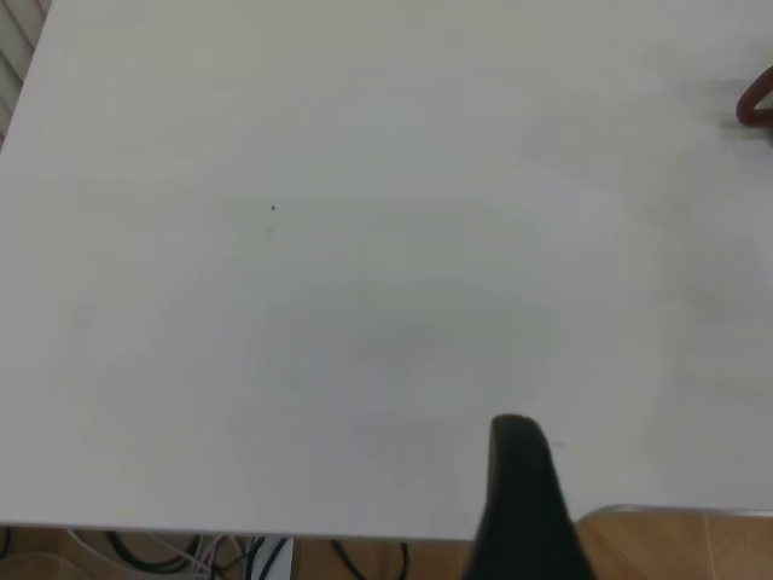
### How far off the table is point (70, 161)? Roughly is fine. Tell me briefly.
It's 0 millimeters up.

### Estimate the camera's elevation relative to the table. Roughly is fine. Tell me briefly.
The camera is at 478 millimeters.

